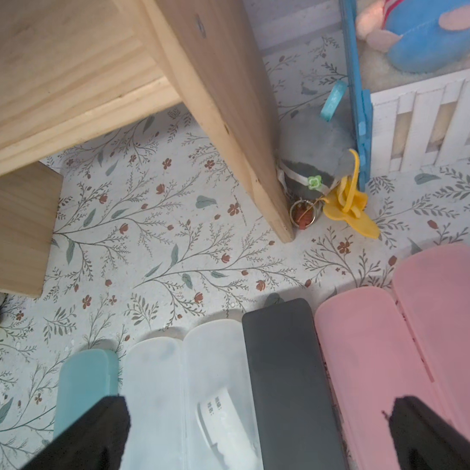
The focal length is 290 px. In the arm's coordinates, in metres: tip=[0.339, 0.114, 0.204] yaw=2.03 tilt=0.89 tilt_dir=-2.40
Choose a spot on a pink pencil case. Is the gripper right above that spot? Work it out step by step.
Pink pencil case: pixel (443, 345)
Going straight down, the gripper lands at: (326, 391)
Offset right in the image ≈ 0.098 m
Offset up in the image ≈ 0.034 m
Image right, in the arm's axes = (cos(yaw), sin(yaw)) = (cos(2.03), sin(2.03)) = (-0.443, 0.896)
Image up, in the arm's axes = (-sin(yaw), cos(yaw)) = (-0.896, -0.443)
Move = offset right × image right + offset up × image up = 0.098 × (-0.443, 0.896) + 0.034 × (-0.896, -0.443) = (-0.074, 0.073) m
Goal = tip + move = (0.339, 0.114) + (-0.074, 0.073) = (0.265, 0.187) m
Length of the move = √((-0.074)² + 0.073²) = 0.104 m
Lined up (within 0.02 m)? 0.104 ≥ 0.02, so no
